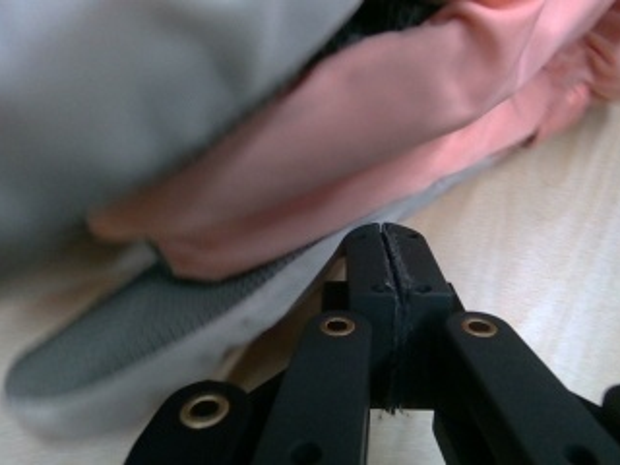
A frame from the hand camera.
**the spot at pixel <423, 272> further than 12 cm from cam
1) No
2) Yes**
1

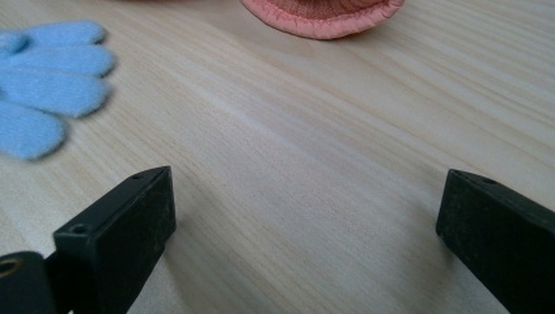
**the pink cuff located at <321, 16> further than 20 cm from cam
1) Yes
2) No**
2

